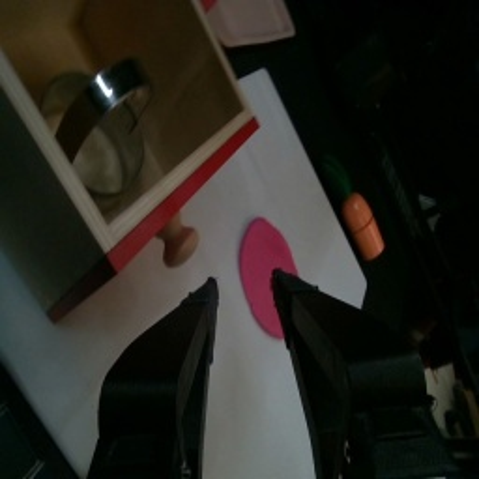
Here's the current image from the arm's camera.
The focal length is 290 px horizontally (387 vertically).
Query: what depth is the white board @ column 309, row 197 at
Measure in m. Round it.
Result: around 0.37 m
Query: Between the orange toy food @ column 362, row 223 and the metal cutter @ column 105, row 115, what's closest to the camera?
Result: the metal cutter
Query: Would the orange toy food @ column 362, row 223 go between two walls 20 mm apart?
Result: no
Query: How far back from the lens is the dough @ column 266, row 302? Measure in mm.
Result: around 262 mm
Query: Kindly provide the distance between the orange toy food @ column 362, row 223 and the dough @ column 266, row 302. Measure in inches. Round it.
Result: around 9 in
